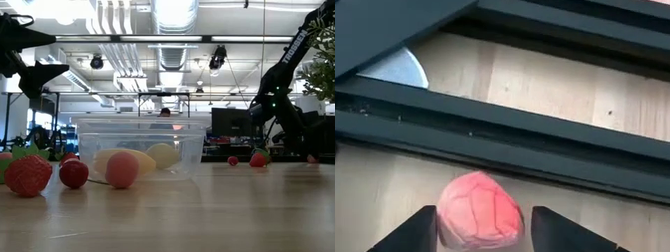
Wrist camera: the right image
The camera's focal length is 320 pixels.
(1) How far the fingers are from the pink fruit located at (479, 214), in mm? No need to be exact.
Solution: 7 mm.
